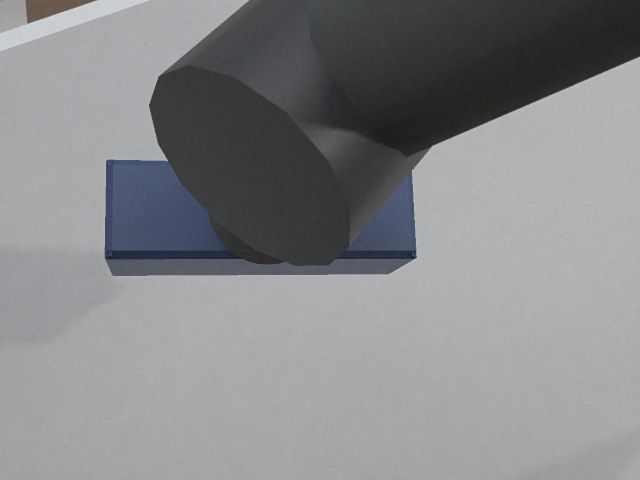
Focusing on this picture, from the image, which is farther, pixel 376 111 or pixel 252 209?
pixel 252 209

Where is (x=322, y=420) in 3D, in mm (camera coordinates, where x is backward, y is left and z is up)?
(-703, -2, -154)

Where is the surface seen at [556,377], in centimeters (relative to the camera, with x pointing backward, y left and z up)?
(-76.9, -22.2, -12.9)

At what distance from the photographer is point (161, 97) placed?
0.651 feet

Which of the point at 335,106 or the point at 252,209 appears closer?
the point at 335,106

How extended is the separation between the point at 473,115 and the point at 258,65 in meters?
0.048

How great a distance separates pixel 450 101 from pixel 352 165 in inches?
1.01

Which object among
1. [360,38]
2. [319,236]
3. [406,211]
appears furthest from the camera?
[406,211]

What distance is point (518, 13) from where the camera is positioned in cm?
15.0

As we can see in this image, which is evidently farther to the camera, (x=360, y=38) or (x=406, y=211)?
(x=406, y=211)

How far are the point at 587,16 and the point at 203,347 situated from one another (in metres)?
0.489

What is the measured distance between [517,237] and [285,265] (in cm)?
31.5

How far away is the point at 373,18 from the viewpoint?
170mm

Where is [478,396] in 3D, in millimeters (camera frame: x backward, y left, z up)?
(-751, -145, -143)

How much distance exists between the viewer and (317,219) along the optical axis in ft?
0.638

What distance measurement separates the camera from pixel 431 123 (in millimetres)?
179

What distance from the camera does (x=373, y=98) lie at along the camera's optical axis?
0.178m

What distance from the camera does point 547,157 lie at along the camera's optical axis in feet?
1.905

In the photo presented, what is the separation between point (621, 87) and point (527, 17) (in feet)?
1.467

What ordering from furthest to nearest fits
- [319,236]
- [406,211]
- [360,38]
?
[406,211], [319,236], [360,38]

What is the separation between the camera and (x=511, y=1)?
0.489 feet

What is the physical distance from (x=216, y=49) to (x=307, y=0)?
2.5cm

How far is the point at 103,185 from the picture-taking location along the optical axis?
0.486 metres
